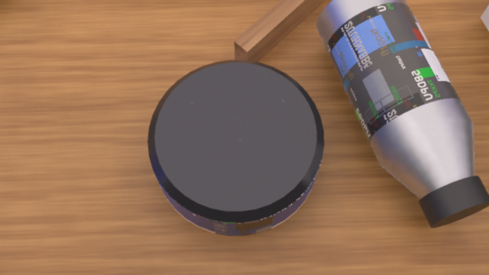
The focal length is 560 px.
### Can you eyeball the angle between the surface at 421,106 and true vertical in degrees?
79

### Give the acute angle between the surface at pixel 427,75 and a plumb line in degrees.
76

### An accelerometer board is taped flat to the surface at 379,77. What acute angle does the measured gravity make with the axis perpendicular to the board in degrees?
36

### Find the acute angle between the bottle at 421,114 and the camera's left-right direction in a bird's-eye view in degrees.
71

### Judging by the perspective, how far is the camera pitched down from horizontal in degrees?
67

